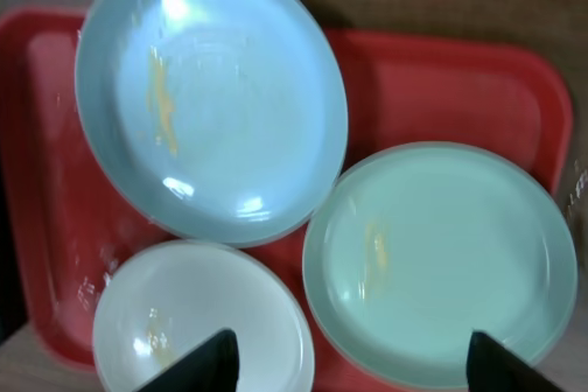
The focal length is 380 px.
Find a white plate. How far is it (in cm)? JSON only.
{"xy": [190, 289], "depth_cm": 30.9}
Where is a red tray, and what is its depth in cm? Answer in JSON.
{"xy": [438, 89], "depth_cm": 25.7}
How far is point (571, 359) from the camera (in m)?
0.300
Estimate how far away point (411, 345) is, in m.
0.302
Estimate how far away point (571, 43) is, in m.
0.244
